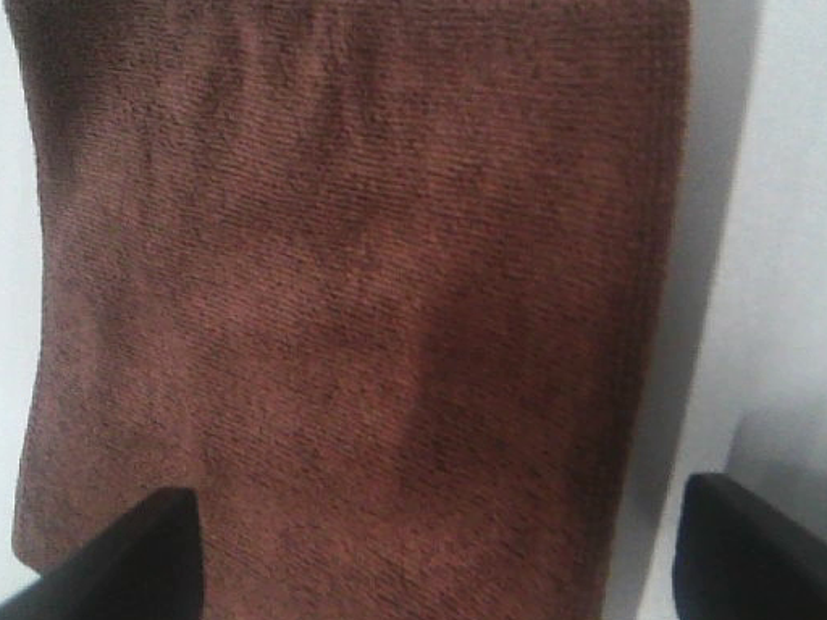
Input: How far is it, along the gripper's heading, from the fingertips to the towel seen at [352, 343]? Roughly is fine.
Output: 0.05 meters along the approach axis.
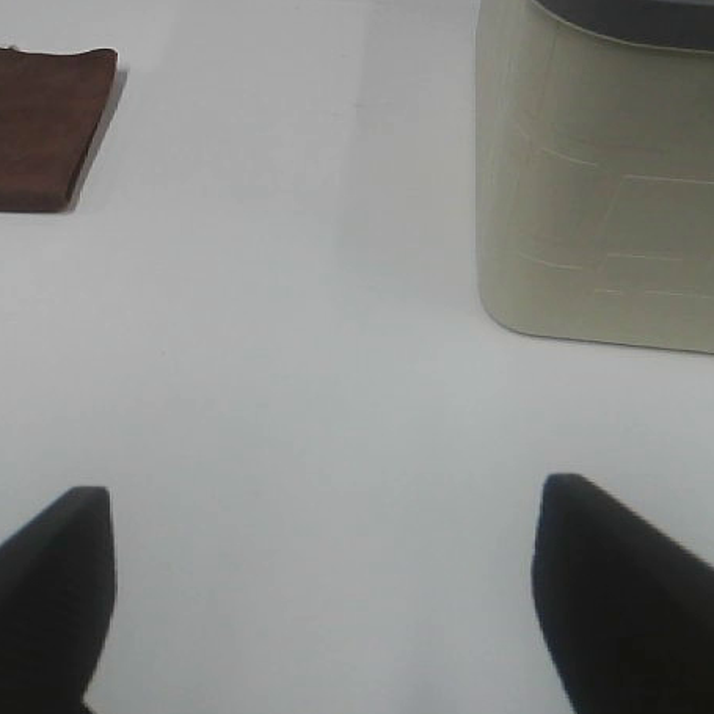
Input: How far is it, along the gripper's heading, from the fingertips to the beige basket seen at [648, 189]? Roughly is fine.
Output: 0.25 meters along the approach axis.
